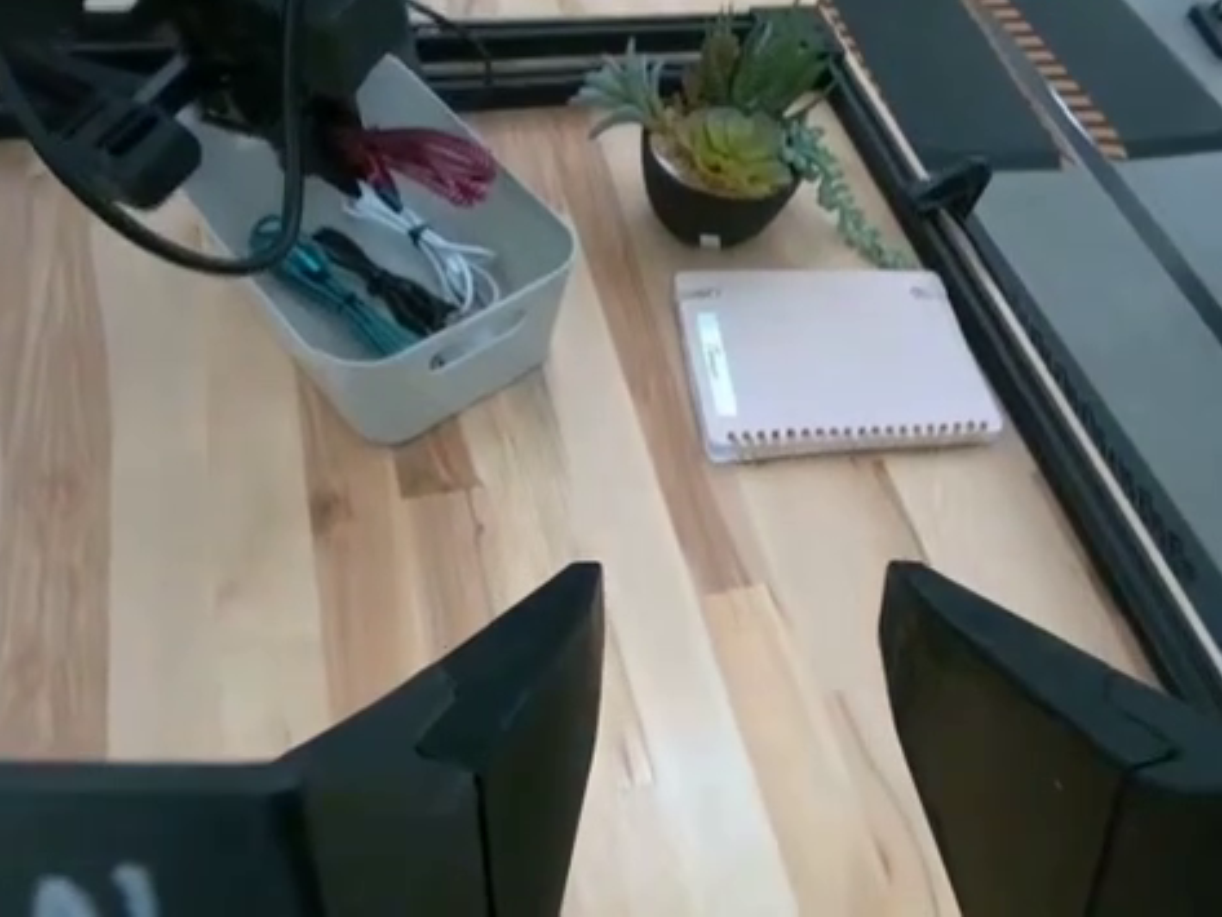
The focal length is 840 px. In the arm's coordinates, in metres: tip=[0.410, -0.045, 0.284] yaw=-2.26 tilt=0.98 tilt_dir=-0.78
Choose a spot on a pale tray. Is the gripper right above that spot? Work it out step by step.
Pale tray: at (505, 313)
Where the gripper would land: (597, 902)
Offset right in the image ≈ -0.063 m
Offset up in the image ≈ 0.248 m
Image right, in the arm's axes = (cos(yaw), sin(yaw)) = (cos(-2.26), sin(-2.26)) = (-0.636, -0.772)
Image up, in the arm's axes = (-sin(yaw), cos(yaw)) = (0.772, -0.636)
Move = offset right × image right + offset up × image up = -0.063 × (-0.636, -0.772) + 0.248 × (0.772, -0.636) = (0.232, -0.109) m
Goal = tip + move = (0.410, -0.045) + (0.232, -0.109) = (0.642, -0.154) m
Distance to move = √(0.232² + (-0.109)²) = 0.256 m
Lined up (within 0.02 m)? 0.256 ≥ 0.02, so no
